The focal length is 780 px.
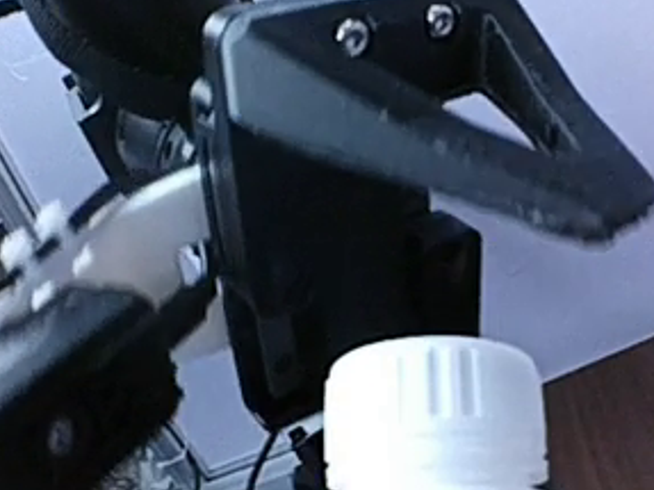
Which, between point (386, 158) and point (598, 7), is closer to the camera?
point (386, 158)

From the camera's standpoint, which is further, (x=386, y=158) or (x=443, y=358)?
(x=386, y=158)

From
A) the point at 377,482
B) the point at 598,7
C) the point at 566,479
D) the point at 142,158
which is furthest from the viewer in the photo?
the point at 598,7

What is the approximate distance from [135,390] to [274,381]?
5.4 cm

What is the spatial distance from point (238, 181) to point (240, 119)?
0.054 feet

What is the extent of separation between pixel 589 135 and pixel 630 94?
2.015 ft

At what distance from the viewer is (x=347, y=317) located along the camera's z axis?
0.206 m

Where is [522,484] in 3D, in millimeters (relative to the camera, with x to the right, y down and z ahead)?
(23, 28, 87)

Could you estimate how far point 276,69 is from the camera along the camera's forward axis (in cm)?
13.7

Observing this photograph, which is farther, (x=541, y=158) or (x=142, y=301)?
(x=142, y=301)

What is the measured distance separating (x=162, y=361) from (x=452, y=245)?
81 mm

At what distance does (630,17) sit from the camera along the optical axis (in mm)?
652

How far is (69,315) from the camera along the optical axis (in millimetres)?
153

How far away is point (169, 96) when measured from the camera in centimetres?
22.7

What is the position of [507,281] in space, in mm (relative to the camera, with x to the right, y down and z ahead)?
(178, 36, 752)

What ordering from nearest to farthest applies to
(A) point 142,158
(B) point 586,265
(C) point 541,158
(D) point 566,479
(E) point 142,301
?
(C) point 541,158 → (E) point 142,301 → (A) point 142,158 → (D) point 566,479 → (B) point 586,265

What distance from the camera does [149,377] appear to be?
6.42 inches

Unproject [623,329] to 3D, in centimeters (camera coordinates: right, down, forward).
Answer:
(30.8, 8.8, 76.1)

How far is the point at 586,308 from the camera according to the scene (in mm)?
757

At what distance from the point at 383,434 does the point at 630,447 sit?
565mm

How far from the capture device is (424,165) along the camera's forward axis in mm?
125

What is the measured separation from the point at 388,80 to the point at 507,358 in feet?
0.196

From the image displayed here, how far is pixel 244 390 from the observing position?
0.686 feet
